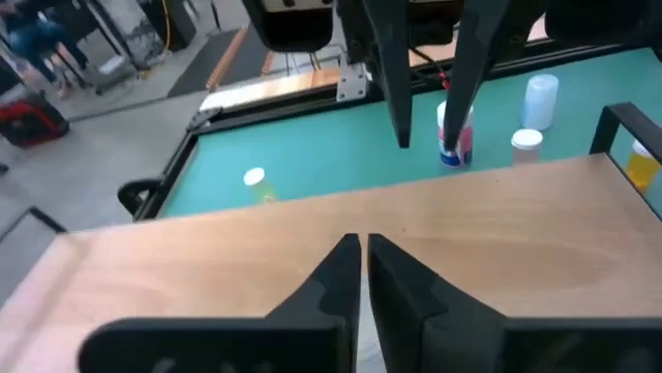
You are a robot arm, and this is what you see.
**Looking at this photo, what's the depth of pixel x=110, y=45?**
Depth: 369.2 centimeters.

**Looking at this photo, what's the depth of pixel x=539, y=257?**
Depth: 15.8 centimeters.

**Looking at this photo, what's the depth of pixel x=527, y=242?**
Depth: 16.4 centimeters.

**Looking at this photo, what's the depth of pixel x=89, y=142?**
Depth: 279.7 centimeters.

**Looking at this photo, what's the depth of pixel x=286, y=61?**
Depth: 272.9 centimeters.

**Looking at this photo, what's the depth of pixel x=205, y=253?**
Depth: 21.6 centimeters.

